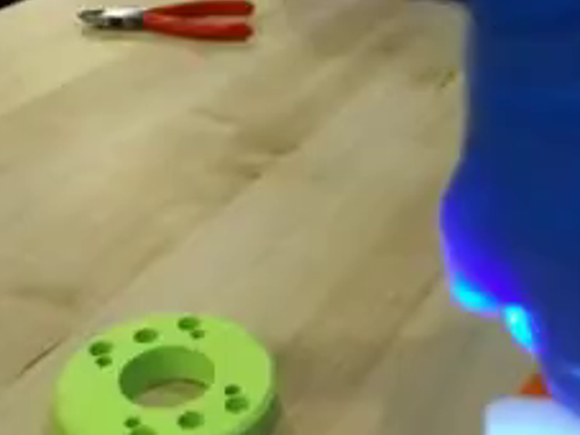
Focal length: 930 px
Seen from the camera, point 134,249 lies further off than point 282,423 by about 12 centimetres.
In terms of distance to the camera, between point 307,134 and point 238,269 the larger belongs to point 307,134.
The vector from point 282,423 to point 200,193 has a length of 20 centimetres.
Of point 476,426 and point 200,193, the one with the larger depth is point 200,193.
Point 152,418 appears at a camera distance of 37 centimetres.
